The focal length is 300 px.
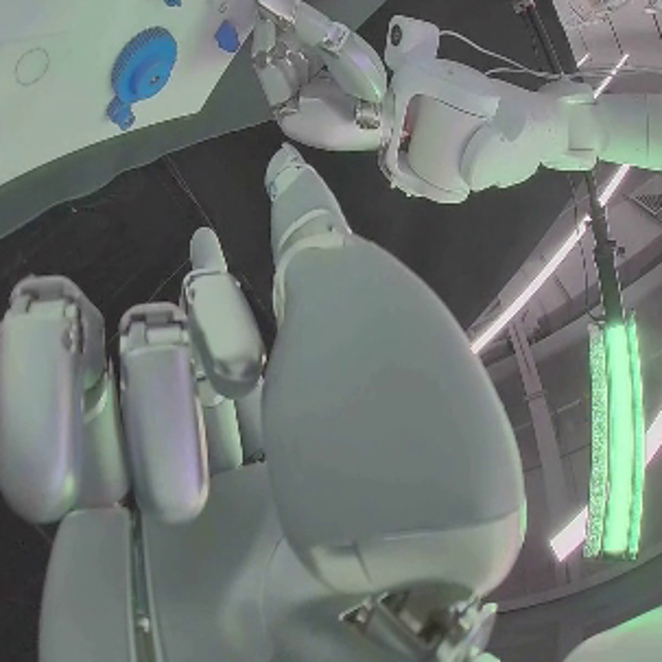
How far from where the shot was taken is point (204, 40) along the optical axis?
0.216 meters

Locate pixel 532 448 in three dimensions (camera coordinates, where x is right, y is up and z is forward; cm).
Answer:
(188.6, -91.9, 239.7)

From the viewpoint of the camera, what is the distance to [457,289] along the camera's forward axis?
1184 millimetres

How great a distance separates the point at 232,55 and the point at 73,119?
214 mm

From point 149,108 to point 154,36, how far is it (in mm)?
103

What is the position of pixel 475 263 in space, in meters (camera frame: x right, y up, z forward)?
(0.606, 0.211, 1.151)

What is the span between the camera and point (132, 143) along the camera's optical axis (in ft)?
0.855

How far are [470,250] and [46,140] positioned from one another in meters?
1.263

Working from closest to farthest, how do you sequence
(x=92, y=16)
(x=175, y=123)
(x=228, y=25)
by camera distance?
(x=92, y=16), (x=228, y=25), (x=175, y=123)

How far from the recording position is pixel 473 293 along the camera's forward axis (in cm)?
122.2

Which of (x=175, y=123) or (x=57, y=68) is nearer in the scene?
(x=57, y=68)

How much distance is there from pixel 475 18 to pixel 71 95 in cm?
82.7

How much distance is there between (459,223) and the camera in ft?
3.437

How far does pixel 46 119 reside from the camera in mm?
124

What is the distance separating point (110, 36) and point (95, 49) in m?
0.013

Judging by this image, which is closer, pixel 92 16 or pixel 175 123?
pixel 92 16

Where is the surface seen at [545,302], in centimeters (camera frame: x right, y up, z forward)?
(232.7, 17.8, 276.9)

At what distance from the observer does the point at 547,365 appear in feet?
8.478

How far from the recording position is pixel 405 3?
1.692 ft

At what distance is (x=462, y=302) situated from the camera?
122.3cm

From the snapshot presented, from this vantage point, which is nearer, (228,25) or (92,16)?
(92,16)

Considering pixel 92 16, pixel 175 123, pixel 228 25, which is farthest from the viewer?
pixel 175 123

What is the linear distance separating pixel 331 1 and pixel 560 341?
3.186 meters
